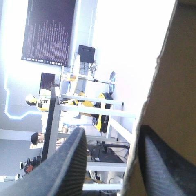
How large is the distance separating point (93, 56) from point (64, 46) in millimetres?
753

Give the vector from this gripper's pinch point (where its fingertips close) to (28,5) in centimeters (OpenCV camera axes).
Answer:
(-150.7, -202.1, 428.0)

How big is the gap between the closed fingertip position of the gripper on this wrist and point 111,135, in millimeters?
3609

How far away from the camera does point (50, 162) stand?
0.082 metres

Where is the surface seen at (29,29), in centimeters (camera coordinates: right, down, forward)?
(-151.0, -152.1, 455.7)

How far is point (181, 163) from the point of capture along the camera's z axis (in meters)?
0.077

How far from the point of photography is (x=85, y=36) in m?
4.892

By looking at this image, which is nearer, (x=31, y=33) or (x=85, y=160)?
(x=85, y=160)

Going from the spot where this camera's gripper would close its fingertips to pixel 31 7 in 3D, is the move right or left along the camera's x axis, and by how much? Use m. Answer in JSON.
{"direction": "left", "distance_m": 1.440}

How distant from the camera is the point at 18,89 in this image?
494.5 centimetres

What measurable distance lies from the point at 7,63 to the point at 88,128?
2354 millimetres

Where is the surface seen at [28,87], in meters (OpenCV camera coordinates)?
(-1.658, -0.256, 4.976)

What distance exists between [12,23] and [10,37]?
0.303 meters

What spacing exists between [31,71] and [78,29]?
58.49 inches

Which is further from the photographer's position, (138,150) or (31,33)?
(31,33)

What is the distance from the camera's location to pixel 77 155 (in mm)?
97

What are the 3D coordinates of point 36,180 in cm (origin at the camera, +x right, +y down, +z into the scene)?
(-2.0, 2.7, 7.0)

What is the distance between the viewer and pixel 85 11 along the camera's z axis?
15.511ft

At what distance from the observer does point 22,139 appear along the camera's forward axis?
539.0 centimetres

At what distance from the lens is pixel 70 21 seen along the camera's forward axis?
4666 mm

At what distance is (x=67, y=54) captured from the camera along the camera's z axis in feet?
16.082

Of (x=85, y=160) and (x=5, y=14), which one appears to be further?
(x=5, y=14)

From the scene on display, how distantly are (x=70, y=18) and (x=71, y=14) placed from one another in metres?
0.074

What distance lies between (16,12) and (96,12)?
1758mm

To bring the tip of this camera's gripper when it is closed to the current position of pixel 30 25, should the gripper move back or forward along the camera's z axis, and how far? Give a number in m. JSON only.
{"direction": "forward", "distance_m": 4.404}
